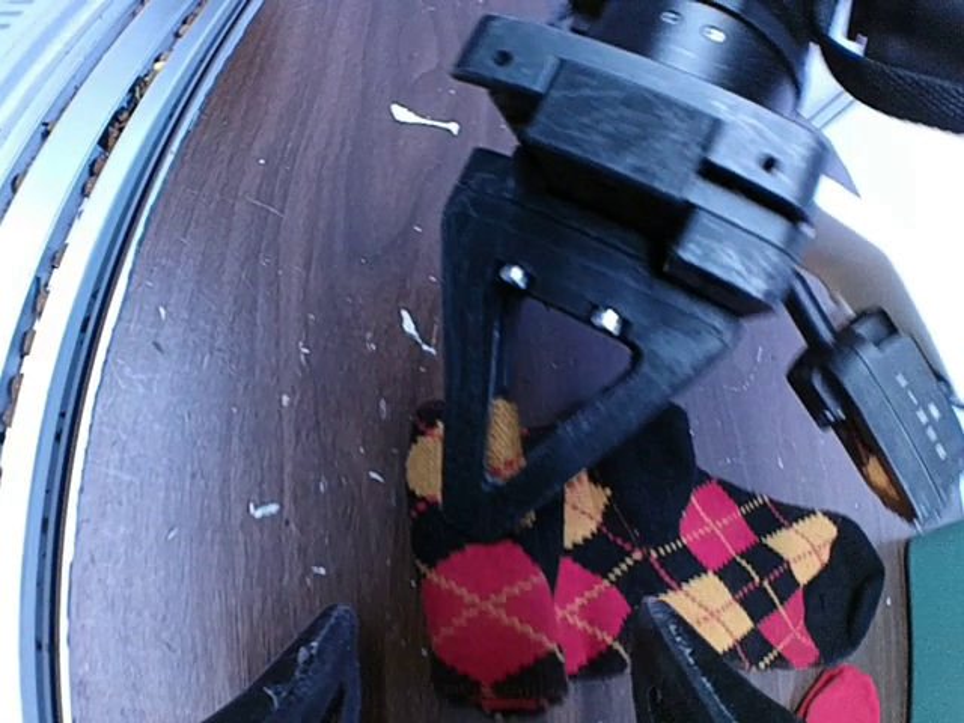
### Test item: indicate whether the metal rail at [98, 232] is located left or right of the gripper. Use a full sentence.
Relative to the end effector, the metal rail at [98, 232] falls on the left.

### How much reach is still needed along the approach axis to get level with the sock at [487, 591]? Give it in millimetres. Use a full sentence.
Projected onto the approach axis, the distance from the fingertips to the sock at [487, 591] comes to 18 mm.

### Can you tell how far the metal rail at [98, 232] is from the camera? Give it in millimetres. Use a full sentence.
From the lens, the metal rail at [98, 232] is about 128 mm away.

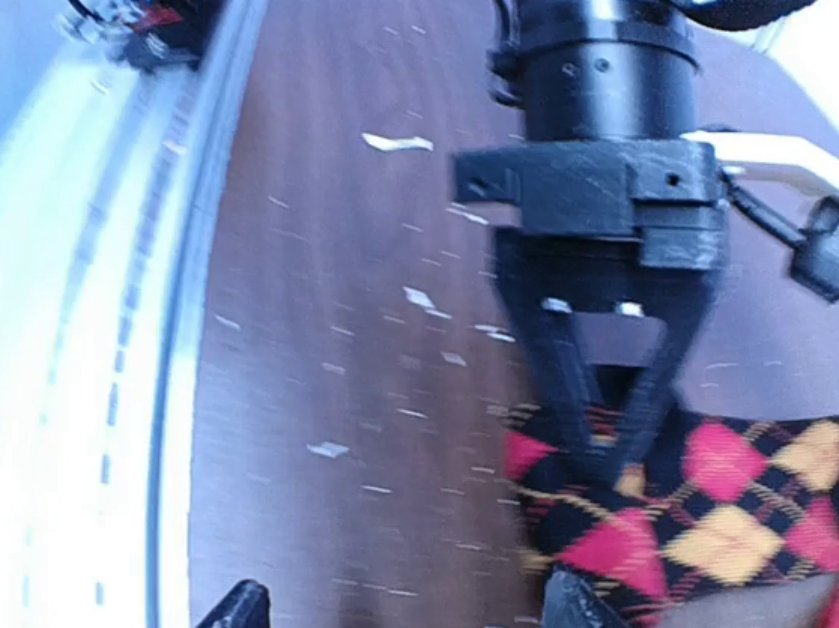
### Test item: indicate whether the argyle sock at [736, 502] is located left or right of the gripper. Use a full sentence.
Relative to the end effector, the argyle sock at [736, 502] falls on the right.

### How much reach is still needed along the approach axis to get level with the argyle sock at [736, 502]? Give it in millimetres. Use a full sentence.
Projected onto the approach axis, the distance from the fingertips to the argyle sock at [736, 502] comes to 67 mm.

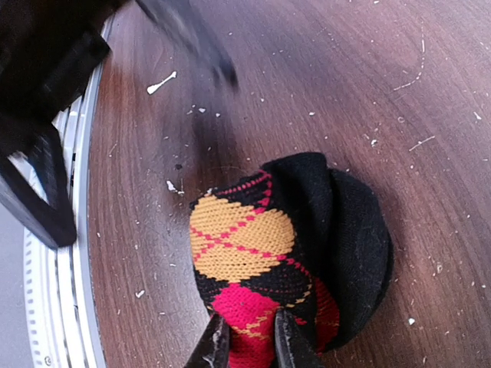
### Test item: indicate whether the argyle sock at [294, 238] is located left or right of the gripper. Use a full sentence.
Relative to the end effector, the argyle sock falls on the right.

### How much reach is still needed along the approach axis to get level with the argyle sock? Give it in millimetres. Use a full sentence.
Projected onto the approach axis, the distance from the fingertips to the argyle sock comes to 8 mm.

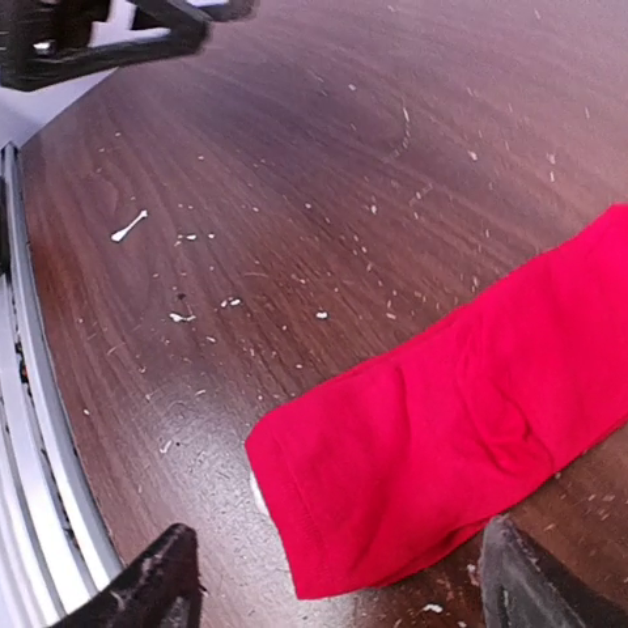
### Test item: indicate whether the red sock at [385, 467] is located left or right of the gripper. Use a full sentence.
Relative to the end effector, the red sock falls on the right.

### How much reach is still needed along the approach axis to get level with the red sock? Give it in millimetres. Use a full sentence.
Projected onto the approach axis, the distance from the fingertips to the red sock comes to 61 mm.

